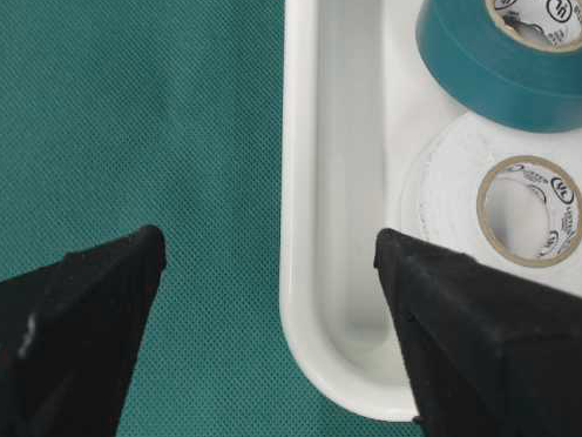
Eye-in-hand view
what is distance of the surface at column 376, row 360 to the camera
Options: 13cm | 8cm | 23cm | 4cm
23cm
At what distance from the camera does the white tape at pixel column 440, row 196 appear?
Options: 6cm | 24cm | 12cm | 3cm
24cm
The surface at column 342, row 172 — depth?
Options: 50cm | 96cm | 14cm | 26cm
26cm
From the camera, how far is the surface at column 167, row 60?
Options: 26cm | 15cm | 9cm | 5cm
26cm
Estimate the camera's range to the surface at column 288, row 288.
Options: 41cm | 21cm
21cm
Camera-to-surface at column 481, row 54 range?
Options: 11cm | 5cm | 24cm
24cm
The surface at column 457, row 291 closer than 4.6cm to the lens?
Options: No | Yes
No
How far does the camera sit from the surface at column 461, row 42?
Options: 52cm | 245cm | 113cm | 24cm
24cm
